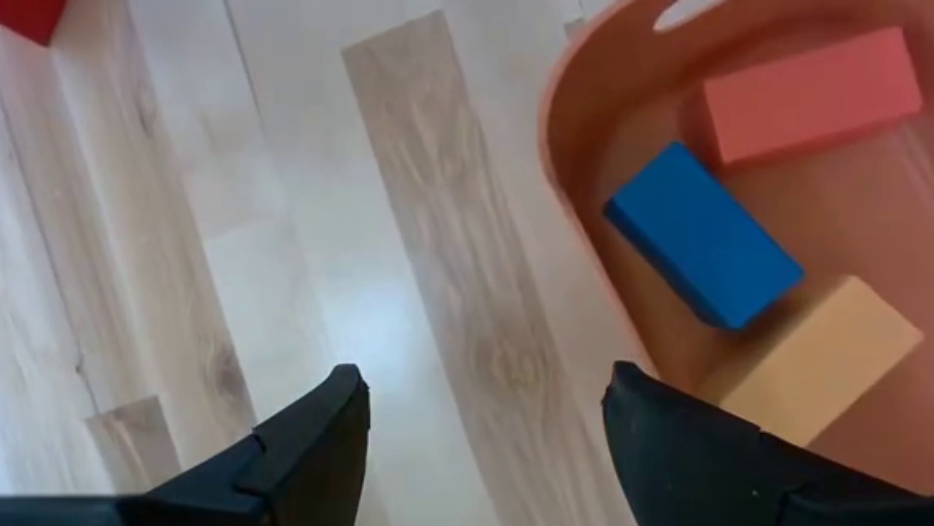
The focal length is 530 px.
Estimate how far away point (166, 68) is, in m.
0.24
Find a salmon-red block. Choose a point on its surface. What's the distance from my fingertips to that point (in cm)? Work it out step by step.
Where the fingertips would meet: at (485, 393), depth ≈ 11.0 cm
Salmon-red block: at (807, 95), depth ≈ 17.0 cm
Forward = object depth - fingertip depth = 17.0 - 11.0 = 6.0 cm
Right of the fingertips ≈ 11.0 cm
Down from the fingertips ≈ -8.5 cm
Total distance = sqrt(forward^2 + right^2 + down^2) = sqrt(6.0^2 + 11.0^2 + (-8.5)^2) = 15.1 cm
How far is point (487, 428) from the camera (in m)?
0.22
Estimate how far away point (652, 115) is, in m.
0.20
